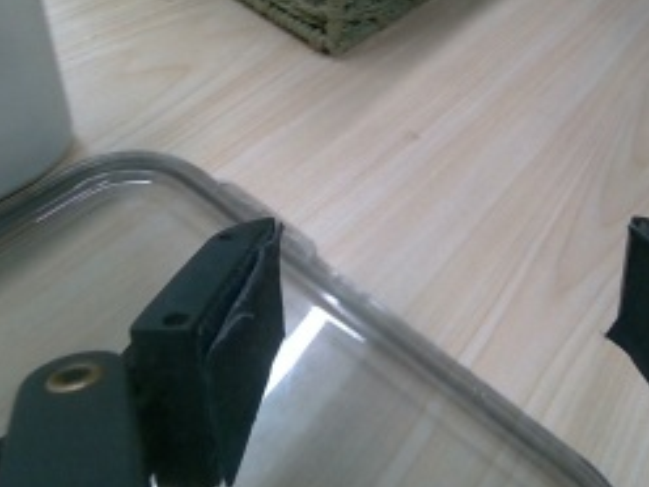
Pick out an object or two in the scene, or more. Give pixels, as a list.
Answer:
- clear plastic lid [433,456]

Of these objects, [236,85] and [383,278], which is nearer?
[383,278]

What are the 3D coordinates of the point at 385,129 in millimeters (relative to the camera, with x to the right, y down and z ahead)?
(25, -45, 222)

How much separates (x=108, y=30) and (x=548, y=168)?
187mm

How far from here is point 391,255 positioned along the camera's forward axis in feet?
0.619

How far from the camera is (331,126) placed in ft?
0.721

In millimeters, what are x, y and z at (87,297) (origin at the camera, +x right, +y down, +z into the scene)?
(-66, 15, 170)

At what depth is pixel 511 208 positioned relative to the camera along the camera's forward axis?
0.674ft

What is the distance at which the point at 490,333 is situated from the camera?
0.573 ft

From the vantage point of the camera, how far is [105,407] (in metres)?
0.065

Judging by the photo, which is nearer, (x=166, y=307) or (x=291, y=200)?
(x=166, y=307)

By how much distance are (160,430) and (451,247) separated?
0.136 meters

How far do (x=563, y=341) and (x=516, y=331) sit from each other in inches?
0.62

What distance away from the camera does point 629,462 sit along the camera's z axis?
0.154m

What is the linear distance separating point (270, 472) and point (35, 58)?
0.126 meters

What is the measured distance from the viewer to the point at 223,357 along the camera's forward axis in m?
0.077

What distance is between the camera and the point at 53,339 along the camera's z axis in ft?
0.531

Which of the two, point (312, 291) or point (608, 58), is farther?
point (608, 58)
